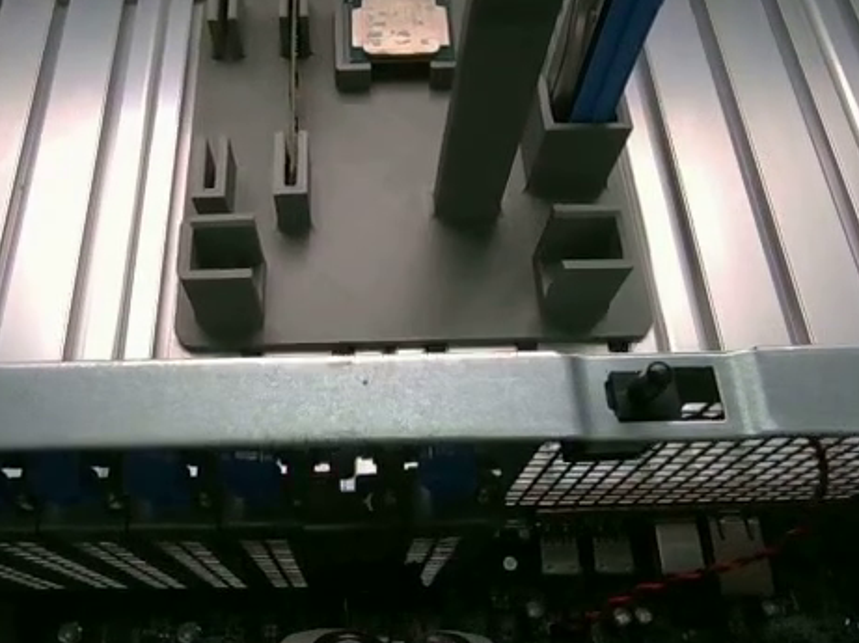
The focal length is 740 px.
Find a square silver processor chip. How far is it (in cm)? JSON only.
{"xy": [397, 28], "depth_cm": 37.8}
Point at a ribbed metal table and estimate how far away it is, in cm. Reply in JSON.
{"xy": [60, 176], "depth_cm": 36.8}
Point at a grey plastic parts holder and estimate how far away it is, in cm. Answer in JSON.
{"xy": [377, 250], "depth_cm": 34.0}
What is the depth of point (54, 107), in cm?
38.9
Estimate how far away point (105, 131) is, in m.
0.38
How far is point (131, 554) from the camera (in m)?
0.19
